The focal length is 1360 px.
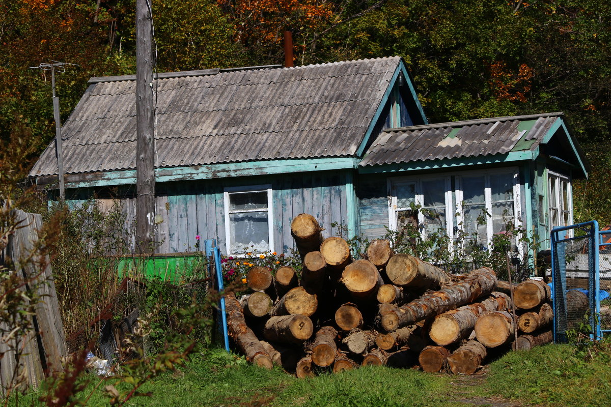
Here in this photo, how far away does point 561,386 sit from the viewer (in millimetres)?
12444

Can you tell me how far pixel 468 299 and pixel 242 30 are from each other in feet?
126

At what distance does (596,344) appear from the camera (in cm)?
1396

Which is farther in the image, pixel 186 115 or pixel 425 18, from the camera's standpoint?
pixel 425 18

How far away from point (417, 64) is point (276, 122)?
26.9 metres

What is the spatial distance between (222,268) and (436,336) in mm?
8036

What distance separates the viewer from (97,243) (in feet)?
58.9

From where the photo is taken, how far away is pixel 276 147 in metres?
25.6

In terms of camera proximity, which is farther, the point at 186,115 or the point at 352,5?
the point at 352,5

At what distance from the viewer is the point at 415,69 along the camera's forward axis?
53419 mm

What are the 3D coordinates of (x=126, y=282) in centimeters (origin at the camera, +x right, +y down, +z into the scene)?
(-225, 99, 1708)

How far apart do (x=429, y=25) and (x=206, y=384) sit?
40.5 m

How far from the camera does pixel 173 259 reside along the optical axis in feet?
62.9

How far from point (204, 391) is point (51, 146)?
15.9 m

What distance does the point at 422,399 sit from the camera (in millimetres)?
12684

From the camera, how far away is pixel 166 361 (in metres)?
7.15

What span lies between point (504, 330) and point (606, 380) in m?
4.10

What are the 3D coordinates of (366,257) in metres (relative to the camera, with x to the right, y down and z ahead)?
(0.73, 0.64, 16.25)

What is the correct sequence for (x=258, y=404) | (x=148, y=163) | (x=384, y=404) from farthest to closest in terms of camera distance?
(x=148, y=163) → (x=384, y=404) → (x=258, y=404)

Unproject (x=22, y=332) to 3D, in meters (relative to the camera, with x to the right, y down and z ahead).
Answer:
(-1.50, 0.69, 7.24)

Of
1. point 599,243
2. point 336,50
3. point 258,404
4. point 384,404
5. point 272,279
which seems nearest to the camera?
point 258,404

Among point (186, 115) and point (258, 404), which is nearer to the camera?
point (258, 404)

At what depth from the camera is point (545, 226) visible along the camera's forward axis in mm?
25707
